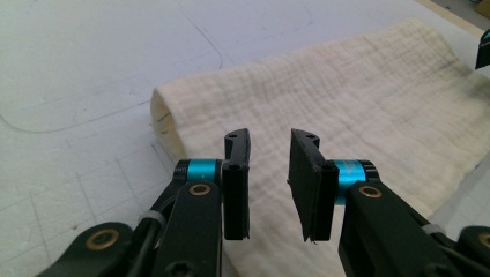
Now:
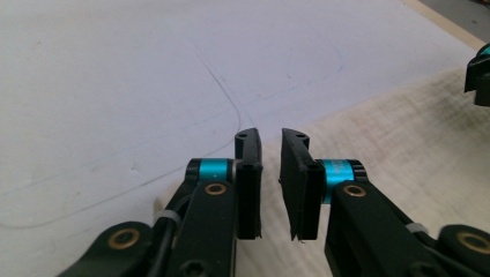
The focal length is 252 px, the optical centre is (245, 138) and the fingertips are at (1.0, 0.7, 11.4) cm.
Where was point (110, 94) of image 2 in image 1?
[105, 39]
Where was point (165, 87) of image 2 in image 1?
[154, 35]
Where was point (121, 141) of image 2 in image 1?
[119, 73]
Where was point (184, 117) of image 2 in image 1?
[172, 56]
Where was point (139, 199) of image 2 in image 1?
[137, 114]
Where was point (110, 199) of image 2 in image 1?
[113, 114]
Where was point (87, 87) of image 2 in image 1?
[84, 34]
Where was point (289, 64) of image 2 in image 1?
[264, 19]
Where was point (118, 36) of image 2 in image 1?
out of view
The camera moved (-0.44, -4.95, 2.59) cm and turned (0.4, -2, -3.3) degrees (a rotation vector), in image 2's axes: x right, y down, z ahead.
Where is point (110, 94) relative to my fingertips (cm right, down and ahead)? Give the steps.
Same point in image 1: (105, 39)
Lens distortion: small
Corrected for the turn = (105, 39) rotated by (-0.4, 2, 3.3) degrees = (122, 35)
Parallax in y = 35 - 94 = -59 px
Pixels from centre = 35 - 138 = -103 px
Depth = (focal length * move down - pixels from centre * move ahead) / parallax = (252 * (-4.95) - (-103) * 2.59) / (-59) = (-1247.4 - (-266.77)) / (-59) = -980.63 / (-59) = 16.6 cm
Right of the camera = (x - centre x) * depth / focal length = (110 - 245) * 16.6 / 252 = -8.9 cm
Down from the camera = (y - centre y) * depth / focal length = (94 - 138) * 16.6 / 252 = -2.9 cm
From the fingertips = (right, down, depth) - fingertips = (-8.9, -2.9, 16.6) - (1.0, 0.7, 11.4) = (-9.9, -3.6, 5.2) cm
If I closed now, would that point be between the fingertips? no
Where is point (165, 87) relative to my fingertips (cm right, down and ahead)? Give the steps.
Same point in image 1: (154, 35)
Lens distortion: small
Corrected for the turn = (154, 35) rotated by (-0.4, 2, 3.3) degrees = (170, 33)
Parallax in y = 33 - 87 = -54 px
Pixels from centre = 33 - 138 = -105 px
Depth = (focal length * move down - pixels from centre * move ahead) / parallax = (252 * (-4.95) - (-105) * 2.59) / (-54) = (-1247.4 - (-271.95)) / (-54) = -975.45 / (-54) = 18.1 cm
Right of the camera = (x - centre x) * depth / focal length = (165 - 245) * 18.1 / 252 = -5.7 cm
Down from the camera = (y - centre y) * depth / focal length = (87 - 138) * 18.1 / 252 = -3.7 cm
From the fingertips = (right, down, depth) - fingertips = (-5.7, -3.7, 18.1) - (1.0, 0.7, 11.4) = (-6.7, -4.4, 6.7) cm
If I closed now, would that point be between the fingertips? no
